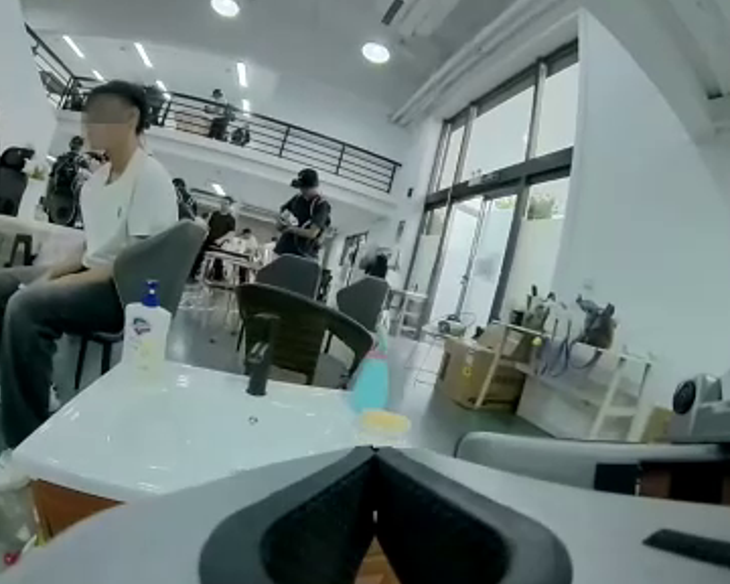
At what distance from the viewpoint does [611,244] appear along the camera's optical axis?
202.1 centimetres

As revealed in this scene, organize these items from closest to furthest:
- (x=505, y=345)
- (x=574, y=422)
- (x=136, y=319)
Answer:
1. (x=136, y=319)
2. (x=574, y=422)
3. (x=505, y=345)

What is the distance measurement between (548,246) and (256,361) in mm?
3313

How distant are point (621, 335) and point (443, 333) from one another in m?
1.492

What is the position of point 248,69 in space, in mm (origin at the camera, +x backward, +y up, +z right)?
(-5071, 4398, -2306)

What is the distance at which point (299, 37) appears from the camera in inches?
179.78

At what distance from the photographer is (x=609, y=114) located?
207.4 centimetres

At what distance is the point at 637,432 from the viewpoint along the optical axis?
4.518 ft

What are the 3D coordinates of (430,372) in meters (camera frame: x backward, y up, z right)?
(-3.145, -0.852, 0.698)

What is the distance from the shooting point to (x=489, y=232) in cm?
395.1

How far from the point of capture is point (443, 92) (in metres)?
4.836

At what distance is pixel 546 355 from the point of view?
5.655 ft

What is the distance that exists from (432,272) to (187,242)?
437.7cm

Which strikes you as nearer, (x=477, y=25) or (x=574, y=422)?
(x=574, y=422)

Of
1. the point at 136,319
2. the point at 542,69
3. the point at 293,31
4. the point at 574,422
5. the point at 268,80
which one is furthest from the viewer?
the point at 268,80

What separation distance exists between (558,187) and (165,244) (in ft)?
12.012

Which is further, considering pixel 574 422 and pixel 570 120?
pixel 570 120

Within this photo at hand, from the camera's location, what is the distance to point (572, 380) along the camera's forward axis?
5.594ft

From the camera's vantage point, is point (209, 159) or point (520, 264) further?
point (209, 159)

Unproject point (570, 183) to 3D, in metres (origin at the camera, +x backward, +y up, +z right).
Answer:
(-2.440, 1.013, 1.907)

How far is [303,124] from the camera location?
563.0 cm

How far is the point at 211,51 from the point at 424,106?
14.165 ft

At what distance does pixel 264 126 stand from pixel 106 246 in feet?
18.583
